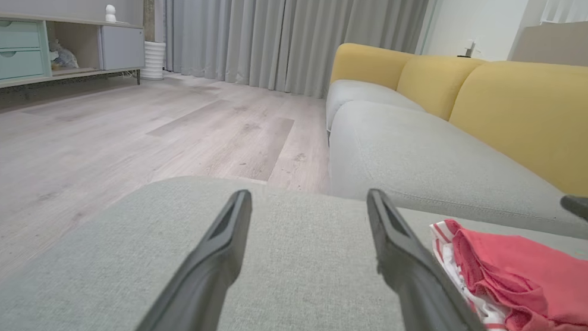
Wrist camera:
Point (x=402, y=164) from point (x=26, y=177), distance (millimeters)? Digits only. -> 1236
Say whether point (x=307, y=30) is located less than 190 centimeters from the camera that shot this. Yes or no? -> no
